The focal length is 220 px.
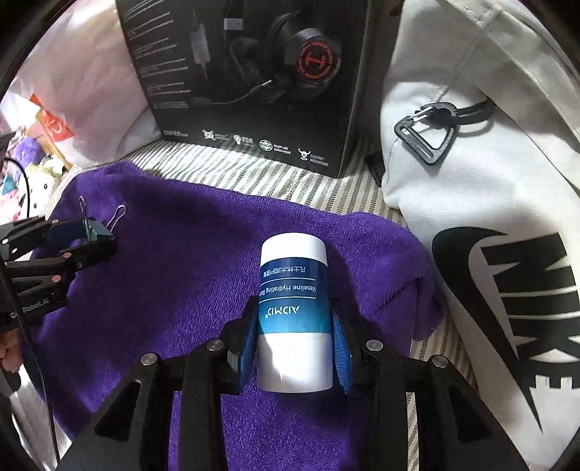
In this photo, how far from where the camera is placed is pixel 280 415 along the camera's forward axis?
3.74 inches

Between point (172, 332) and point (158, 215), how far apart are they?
87 millimetres

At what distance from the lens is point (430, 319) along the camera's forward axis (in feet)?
0.383

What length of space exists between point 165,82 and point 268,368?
8.95 inches

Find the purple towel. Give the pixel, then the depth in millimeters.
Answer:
[188,283], 130 millimeters

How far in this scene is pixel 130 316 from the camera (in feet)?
0.388

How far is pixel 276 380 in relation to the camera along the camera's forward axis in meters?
0.079

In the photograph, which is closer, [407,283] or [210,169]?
[407,283]

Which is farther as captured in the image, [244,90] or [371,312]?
[244,90]

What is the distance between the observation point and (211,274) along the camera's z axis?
0.133 m

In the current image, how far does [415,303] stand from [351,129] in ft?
0.390

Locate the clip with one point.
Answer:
[95, 229]

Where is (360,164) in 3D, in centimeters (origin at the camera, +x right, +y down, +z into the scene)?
(6.0, -7.5, 18.7)

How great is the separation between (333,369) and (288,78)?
0.166 meters

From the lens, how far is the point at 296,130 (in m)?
0.149

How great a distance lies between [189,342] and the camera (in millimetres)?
113

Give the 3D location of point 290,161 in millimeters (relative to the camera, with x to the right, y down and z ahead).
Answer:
(-4, -73, 180)

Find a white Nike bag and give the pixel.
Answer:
(489, 217)

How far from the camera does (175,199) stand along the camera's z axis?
0.131 m

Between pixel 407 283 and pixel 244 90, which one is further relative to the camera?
pixel 244 90
